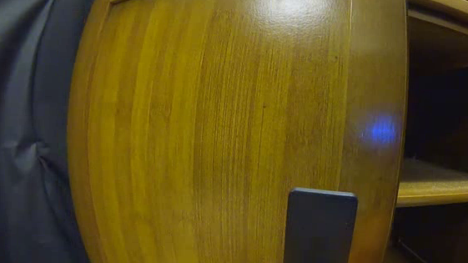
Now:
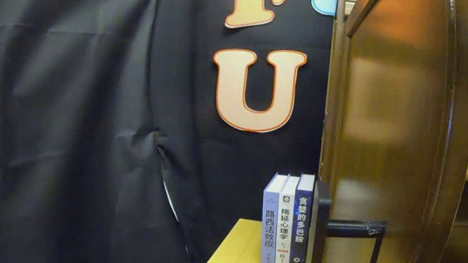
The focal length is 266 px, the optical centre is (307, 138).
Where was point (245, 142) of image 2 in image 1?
hidden
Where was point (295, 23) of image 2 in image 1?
hidden
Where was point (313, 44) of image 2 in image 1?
hidden
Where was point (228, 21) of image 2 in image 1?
hidden
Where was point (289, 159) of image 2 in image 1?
hidden
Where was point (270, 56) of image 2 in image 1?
hidden
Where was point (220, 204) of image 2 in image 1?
hidden
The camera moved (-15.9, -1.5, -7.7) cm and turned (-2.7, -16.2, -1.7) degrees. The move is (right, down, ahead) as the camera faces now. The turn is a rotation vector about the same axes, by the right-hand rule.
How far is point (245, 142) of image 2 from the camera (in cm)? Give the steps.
In image 1: hidden, so can't triangulate
Depth by eye ≈ 82.7 cm
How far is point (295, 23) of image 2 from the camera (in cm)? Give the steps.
In image 1: hidden, so can't triangulate
Depth by eye ≈ 76.6 cm
